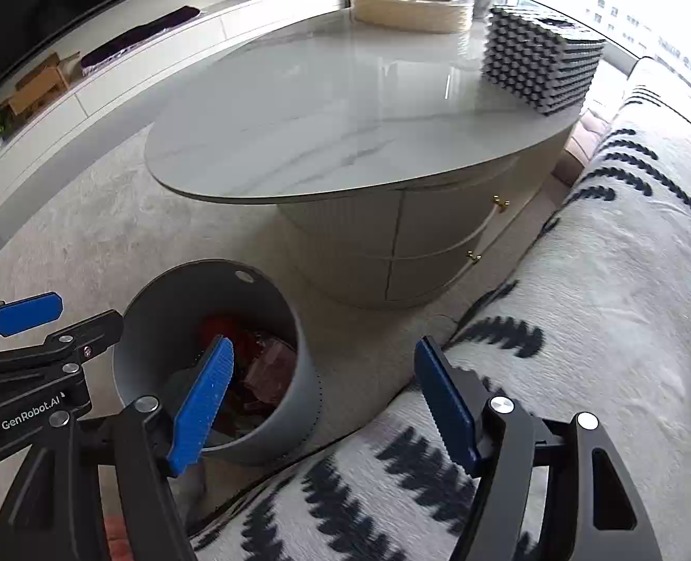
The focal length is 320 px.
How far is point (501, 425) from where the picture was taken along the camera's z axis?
2.78 inches

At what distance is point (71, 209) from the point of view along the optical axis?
32.59 inches

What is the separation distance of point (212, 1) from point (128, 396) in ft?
7.225

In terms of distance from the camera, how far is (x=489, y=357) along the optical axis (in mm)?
173

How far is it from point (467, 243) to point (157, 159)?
17.91 inches

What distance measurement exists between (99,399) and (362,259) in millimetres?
655

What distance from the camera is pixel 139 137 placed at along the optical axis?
0.989 meters

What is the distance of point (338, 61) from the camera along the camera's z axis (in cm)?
36.5

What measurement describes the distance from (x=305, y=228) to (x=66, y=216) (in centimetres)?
100.4

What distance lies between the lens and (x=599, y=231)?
202mm

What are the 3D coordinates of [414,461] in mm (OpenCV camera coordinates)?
(36, 92, 142)

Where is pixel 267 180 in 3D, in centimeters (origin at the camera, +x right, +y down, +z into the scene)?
(-6.6, -8.4, 25.6)

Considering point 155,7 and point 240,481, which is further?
point 155,7

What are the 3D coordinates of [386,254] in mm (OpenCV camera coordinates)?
(58, -36, 458)

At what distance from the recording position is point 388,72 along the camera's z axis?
0.343 metres

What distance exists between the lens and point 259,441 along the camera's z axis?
10.91 inches

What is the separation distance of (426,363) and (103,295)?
2.800 feet

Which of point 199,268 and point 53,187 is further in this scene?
point 53,187

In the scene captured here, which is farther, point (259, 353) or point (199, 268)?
point (259, 353)

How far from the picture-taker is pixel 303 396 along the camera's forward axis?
0.326 metres

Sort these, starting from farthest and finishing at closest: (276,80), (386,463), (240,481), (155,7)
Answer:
1. (155,7)
2. (240,481)
3. (276,80)
4. (386,463)

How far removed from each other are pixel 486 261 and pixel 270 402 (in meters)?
0.515

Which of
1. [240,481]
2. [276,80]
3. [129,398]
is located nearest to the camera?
[129,398]
